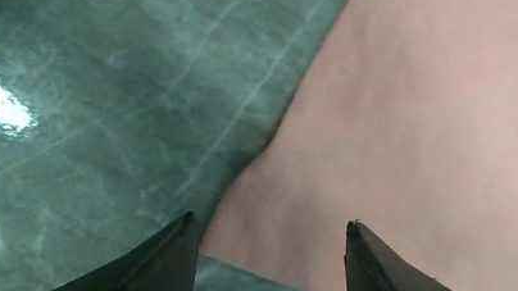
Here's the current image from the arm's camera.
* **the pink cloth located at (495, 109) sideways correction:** Right by 0.087m.
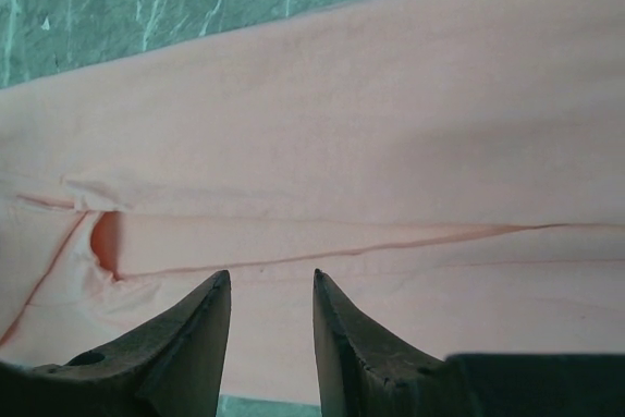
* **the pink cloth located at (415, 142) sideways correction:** Right by 0.072m.
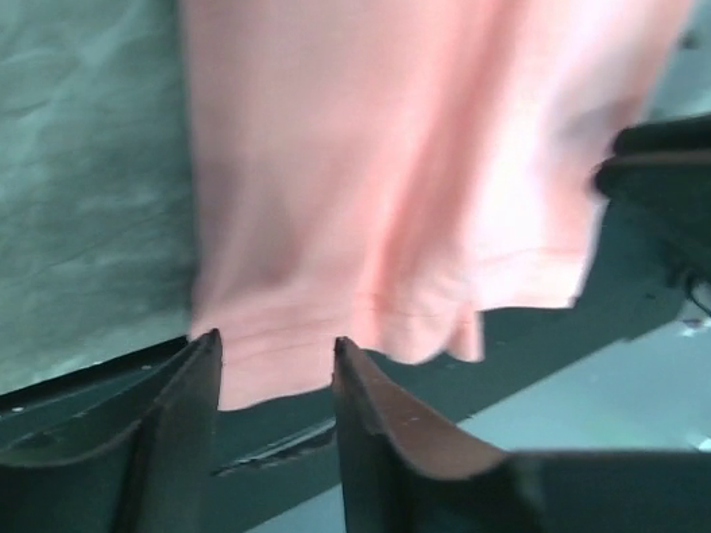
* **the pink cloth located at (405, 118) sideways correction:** Right by 0.040m.
